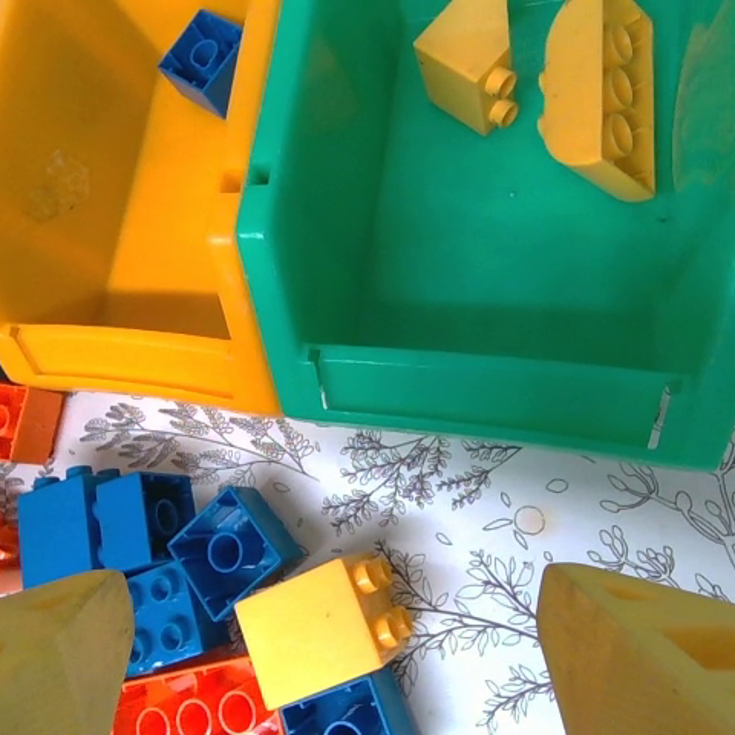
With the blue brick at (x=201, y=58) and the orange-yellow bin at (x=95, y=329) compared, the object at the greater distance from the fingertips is the blue brick.
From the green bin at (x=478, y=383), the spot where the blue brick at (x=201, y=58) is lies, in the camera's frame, 4 inches to the left, 5 inches up and 4 inches forward.
